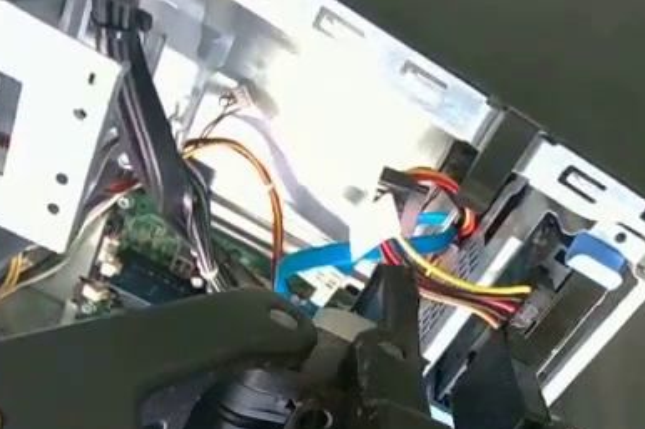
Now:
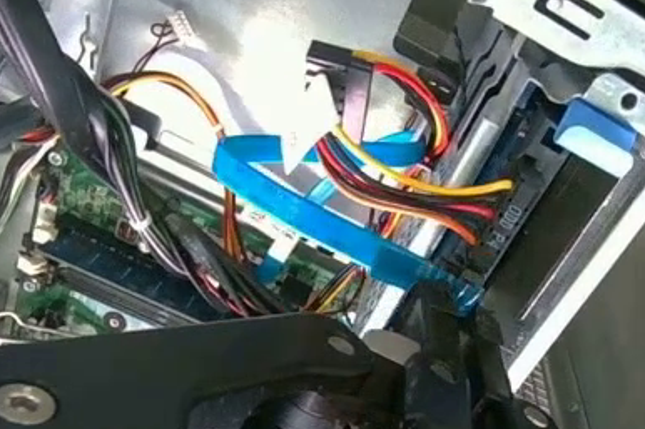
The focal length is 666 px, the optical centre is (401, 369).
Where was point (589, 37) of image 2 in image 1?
[594, 201]
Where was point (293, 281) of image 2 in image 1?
hidden
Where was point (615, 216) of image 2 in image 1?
[607, 312]
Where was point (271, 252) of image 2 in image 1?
[313, 298]
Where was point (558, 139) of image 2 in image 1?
[567, 261]
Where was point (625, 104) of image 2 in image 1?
[618, 239]
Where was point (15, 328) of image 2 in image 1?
hidden
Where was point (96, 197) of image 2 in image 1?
[155, 236]
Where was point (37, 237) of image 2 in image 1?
[105, 271]
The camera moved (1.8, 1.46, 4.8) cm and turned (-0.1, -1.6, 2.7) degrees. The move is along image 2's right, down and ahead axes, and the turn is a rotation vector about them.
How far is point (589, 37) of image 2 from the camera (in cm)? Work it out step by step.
Match in image 1: (594, 201)
Lens distortion: small
Without the rotation = (594, 201) rotated by (0.1, 1.6, -2.7) degrees = (606, 189)
Disparity in y = 189 - 37 = 152 px
Pixels from centre = 189 - 369 = -180 px
Depth = (focal length · move down - pixels from centre · move ahead) / disparity = (666 · 1.46 - (-180) · 4.8) / 152 = (972.36 - (-864)) / 152 = 1836.36 / 152 = 12.1 cm
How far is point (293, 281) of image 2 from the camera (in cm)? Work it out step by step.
Match in image 1: hidden, so can't triangulate
Estimated depth ≈ 31.6 cm
